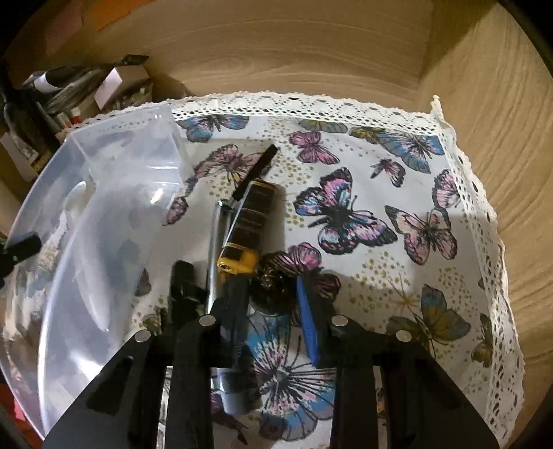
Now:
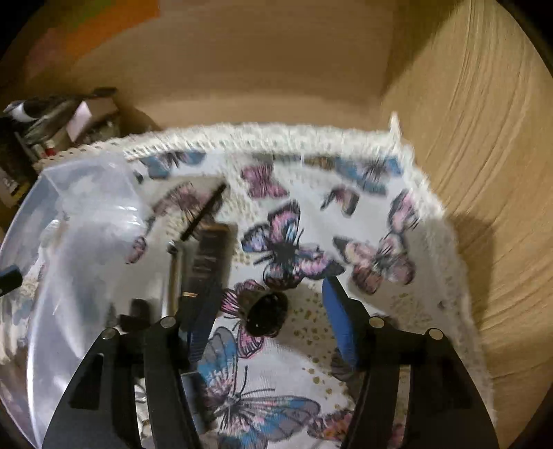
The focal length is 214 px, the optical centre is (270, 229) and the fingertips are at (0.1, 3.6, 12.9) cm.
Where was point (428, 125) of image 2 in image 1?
[468, 110]
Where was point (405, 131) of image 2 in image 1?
[446, 114]
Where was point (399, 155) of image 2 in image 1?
[440, 136]
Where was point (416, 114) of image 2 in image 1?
[456, 100]
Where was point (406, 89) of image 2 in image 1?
[445, 74]
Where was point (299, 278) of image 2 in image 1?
[354, 244]
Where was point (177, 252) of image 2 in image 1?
[226, 211]
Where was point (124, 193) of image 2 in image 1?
[163, 152]
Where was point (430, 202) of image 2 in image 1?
[471, 183]
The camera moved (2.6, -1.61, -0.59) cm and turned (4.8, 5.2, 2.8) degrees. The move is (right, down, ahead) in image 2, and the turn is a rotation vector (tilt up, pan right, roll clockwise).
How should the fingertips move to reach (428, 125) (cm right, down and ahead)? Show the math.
Same point in image 1: (468, 110)
Lens distortion: too large to triangulate
Estimated depth: about 14.7 cm
Right of the camera: about 15.3 cm
Down from the camera: about -10.1 cm
Offset = (right, down, depth) - fingertips = (15.3, -10.1, 14.7) - (0.1, 3.6, 12.9) = (15.2, -13.7, 1.8) cm
Between the fingers? no
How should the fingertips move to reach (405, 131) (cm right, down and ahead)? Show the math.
Same point in image 1: (446, 114)
Lens distortion: too large to triangulate
Estimated depth: about 19.1 cm
Right of the camera: about 15.5 cm
Down from the camera: about -11.3 cm
Offset = (right, down, depth) - fingertips = (15.5, -11.3, 19.1) - (0.1, 3.6, 12.9) = (15.4, -14.9, 6.2) cm
Between the fingers? no
